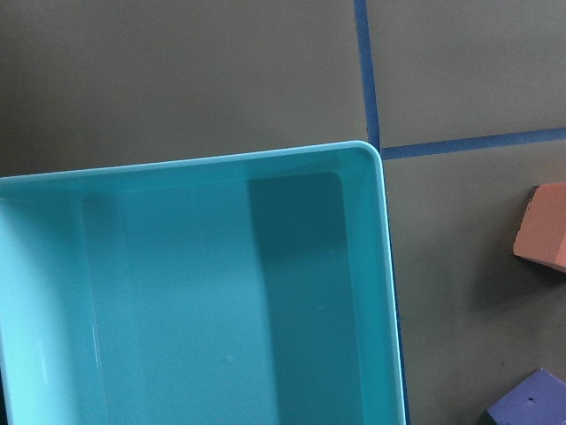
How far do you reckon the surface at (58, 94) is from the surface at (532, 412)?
~18.2 inches
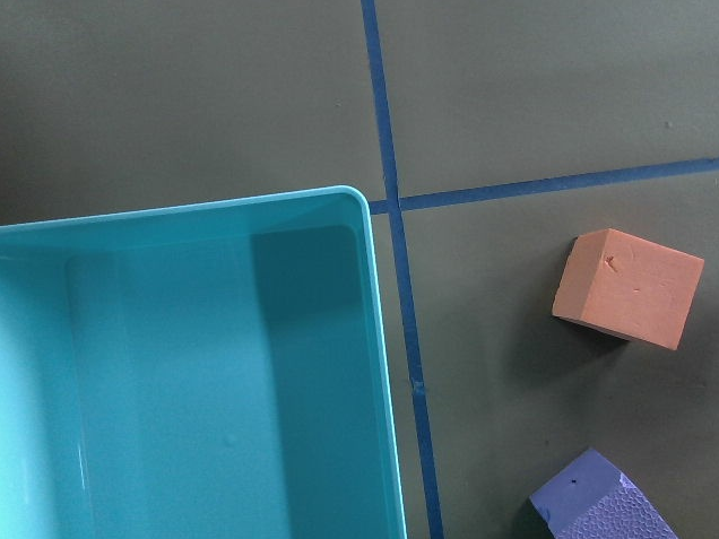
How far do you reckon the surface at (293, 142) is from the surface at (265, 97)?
~1.6 inches
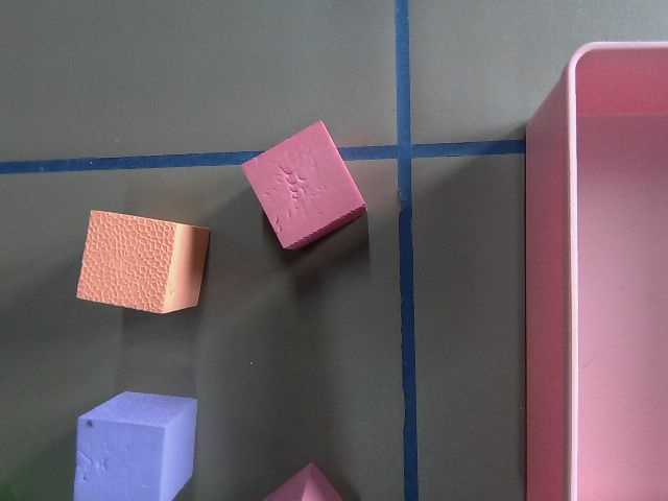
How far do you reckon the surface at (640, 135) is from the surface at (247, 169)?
~10.9 inches
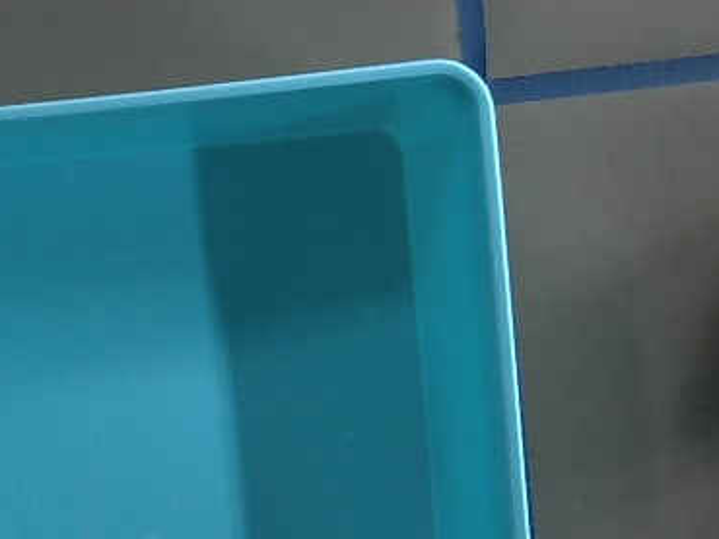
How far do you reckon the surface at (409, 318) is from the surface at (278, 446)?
~2.8 inches
